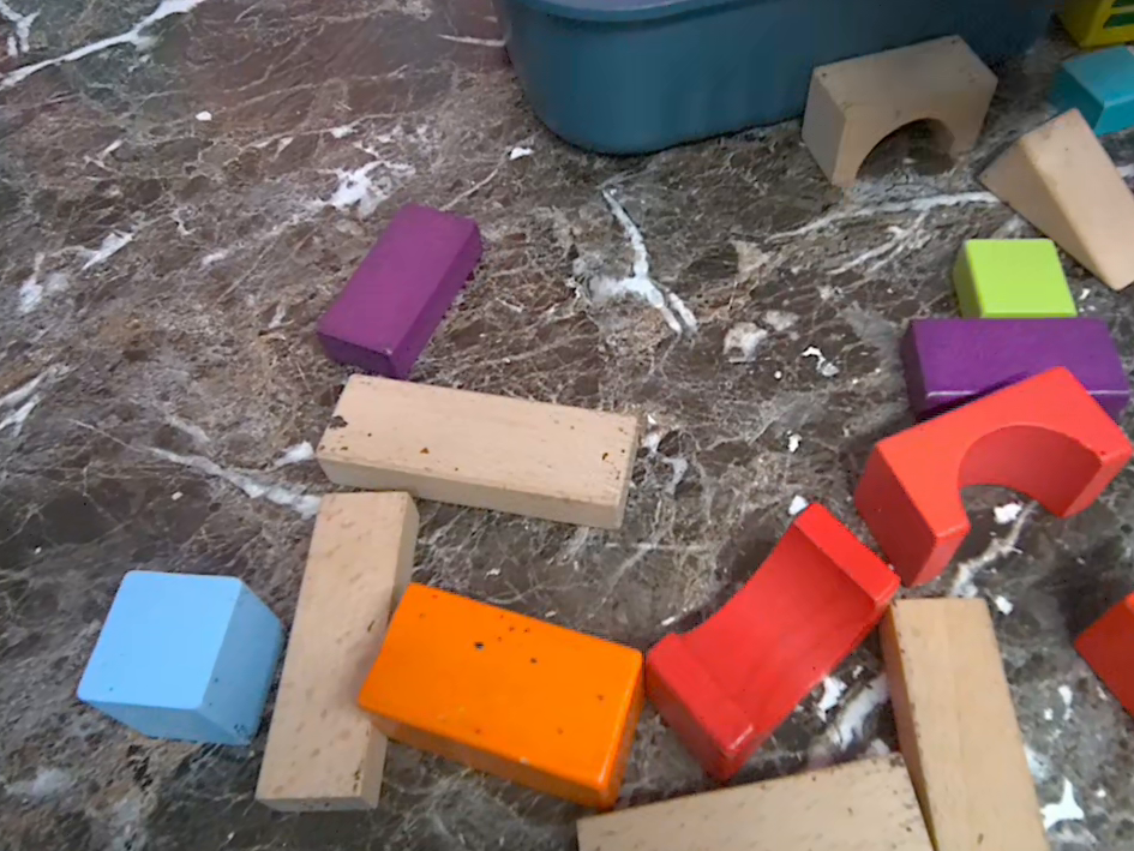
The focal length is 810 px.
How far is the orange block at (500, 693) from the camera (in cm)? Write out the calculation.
Physical size ≈ 5.9 cm
Edge pixels: (378, 656), (630, 734)
Apparent size = sqrt((630 - 378)^2 + (734 - 656)^2) = 264 px
Distance from the camera = focal length * physical size / apparent size = 810 * 5.9 / 264 = 18.1 cm
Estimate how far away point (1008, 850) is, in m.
0.173
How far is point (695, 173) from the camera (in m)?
0.310
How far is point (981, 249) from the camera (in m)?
0.263
